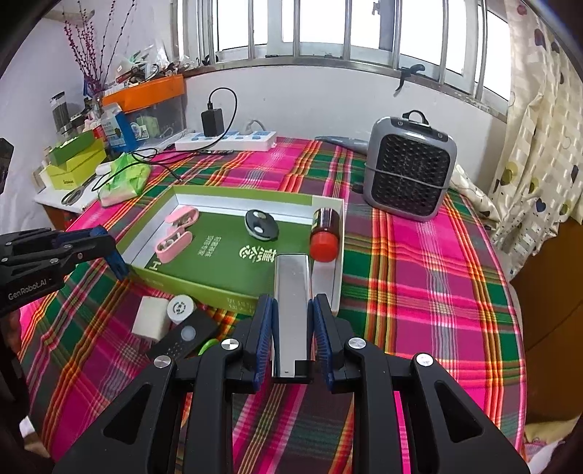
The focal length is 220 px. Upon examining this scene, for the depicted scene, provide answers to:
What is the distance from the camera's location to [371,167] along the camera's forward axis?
26.1 centimetres

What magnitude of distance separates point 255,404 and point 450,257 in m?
0.27

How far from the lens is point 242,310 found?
0.594ft

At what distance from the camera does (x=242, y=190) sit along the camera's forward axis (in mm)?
269

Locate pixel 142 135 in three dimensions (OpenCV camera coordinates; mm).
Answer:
(-467, -347, 535)

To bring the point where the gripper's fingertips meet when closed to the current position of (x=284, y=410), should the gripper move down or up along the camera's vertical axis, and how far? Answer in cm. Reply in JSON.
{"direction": "down", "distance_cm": 8.4}

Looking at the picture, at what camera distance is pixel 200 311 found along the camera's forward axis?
0.17 metres

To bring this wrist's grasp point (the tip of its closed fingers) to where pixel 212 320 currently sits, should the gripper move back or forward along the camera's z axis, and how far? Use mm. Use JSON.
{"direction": "forward", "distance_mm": 34}

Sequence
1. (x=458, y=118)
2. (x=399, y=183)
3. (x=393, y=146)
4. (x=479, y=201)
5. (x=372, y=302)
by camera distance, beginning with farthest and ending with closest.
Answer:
(x=458, y=118) > (x=479, y=201) > (x=399, y=183) > (x=393, y=146) > (x=372, y=302)

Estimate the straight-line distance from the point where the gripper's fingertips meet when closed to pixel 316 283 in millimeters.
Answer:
86

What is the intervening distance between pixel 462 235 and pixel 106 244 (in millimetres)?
433

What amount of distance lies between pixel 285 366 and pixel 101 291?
243 mm

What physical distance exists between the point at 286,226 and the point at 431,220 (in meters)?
0.22

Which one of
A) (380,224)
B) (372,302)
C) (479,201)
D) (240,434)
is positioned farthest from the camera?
(479,201)

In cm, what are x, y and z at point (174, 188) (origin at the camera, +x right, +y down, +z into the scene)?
(-16.6, -8.2, 28.6)

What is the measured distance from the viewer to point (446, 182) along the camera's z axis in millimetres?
225

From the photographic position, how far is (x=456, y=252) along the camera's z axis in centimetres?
24.2

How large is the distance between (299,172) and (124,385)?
1.276ft

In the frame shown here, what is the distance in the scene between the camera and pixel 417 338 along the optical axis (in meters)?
0.17

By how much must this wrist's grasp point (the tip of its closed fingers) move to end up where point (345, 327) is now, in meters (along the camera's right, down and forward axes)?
(0.023, 0.000, -0.037)

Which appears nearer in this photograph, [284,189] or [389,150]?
[389,150]

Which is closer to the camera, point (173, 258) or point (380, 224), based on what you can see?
point (173, 258)

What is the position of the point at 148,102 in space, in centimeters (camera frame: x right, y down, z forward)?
(-40.7, -41.0, 45.4)

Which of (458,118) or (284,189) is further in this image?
(458,118)

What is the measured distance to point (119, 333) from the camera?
0.16 m

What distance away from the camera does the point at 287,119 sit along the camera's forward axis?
0.60 m

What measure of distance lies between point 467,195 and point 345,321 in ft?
1.50
